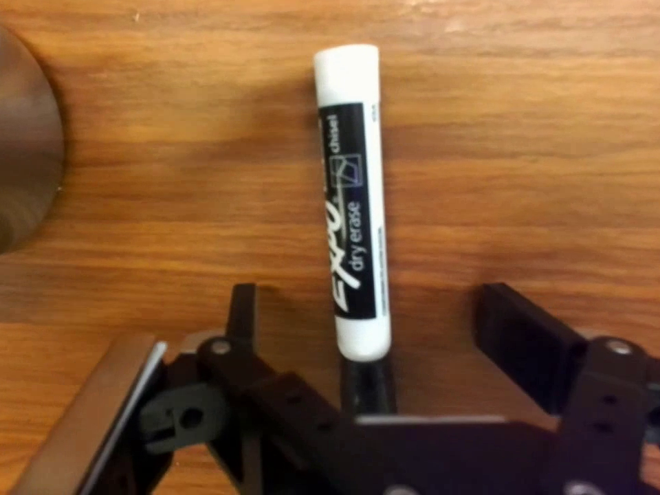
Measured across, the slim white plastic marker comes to 19 millimetres.
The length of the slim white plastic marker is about 104 millimetres.
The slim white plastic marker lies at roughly 149 millimetres from the camera.
